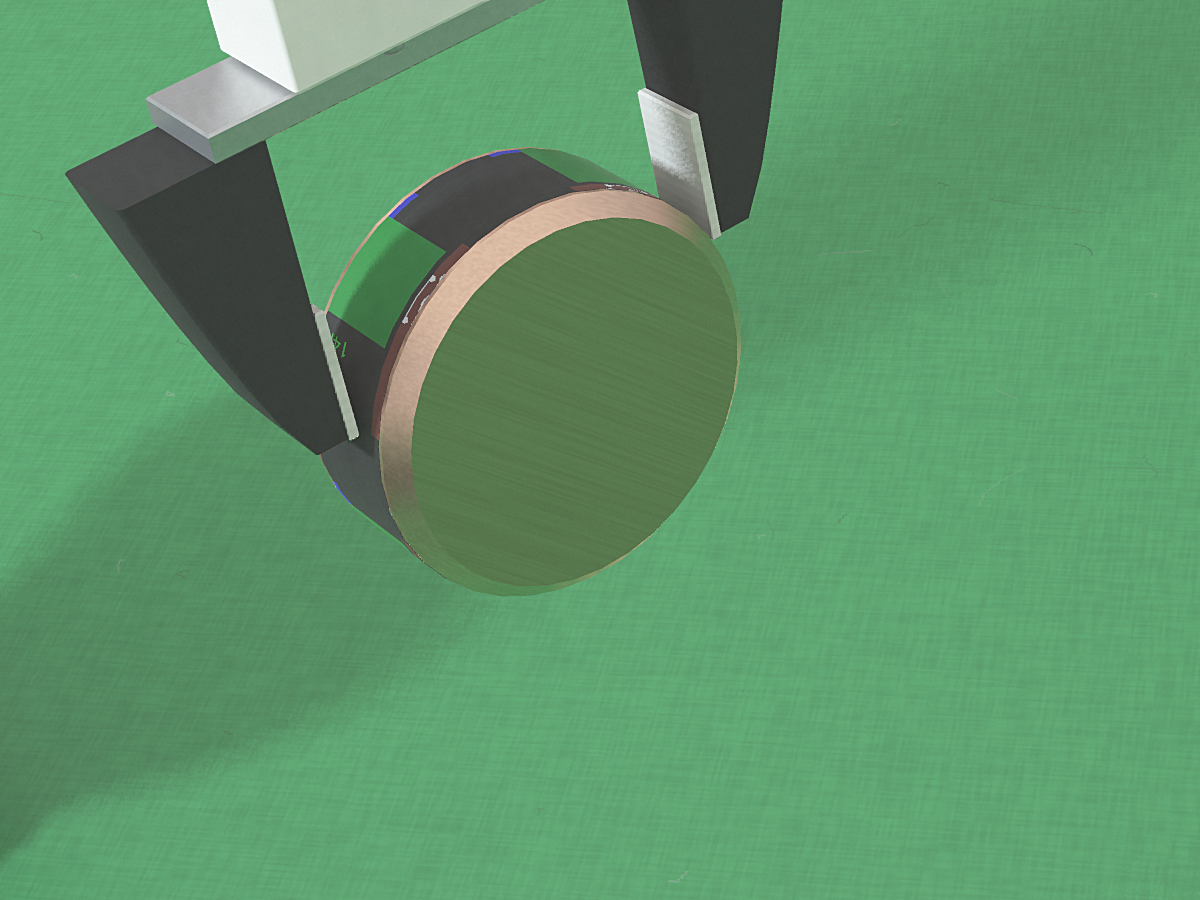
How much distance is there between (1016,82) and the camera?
1066mm

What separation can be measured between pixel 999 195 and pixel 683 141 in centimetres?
42.7

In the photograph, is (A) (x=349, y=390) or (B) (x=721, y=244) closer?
(A) (x=349, y=390)

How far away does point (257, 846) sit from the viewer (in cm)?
80.8

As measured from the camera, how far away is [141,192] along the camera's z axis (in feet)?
1.733

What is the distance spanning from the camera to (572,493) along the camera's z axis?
601 millimetres

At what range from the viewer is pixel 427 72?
44.40 inches

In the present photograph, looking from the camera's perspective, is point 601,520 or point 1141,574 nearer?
point 601,520

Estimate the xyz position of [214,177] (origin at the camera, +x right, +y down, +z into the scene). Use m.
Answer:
(-0.067, -0.047, 0.533)

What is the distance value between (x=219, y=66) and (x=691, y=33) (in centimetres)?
9.3

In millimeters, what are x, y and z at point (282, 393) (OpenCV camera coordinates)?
(-58, -10, 561)

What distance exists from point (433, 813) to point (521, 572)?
0.725 feet

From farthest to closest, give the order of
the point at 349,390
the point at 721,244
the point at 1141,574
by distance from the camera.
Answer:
1. the point at 721,244
2. the point at 1141,574
3. the point at 349,390

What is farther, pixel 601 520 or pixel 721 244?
pixel 721 244

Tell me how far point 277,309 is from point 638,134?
1.744ft

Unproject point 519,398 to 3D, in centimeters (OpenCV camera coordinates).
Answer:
(-1.5, -1.0, 58.4)

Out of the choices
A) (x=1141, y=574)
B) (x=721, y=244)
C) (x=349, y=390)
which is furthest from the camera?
(x=721, y=244)

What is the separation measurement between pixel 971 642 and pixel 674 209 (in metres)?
0.274

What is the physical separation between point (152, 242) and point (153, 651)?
0.364 m

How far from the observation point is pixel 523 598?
875mm

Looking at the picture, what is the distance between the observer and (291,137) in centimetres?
110.3

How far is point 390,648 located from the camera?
34.07 inches

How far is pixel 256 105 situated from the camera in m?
0.534
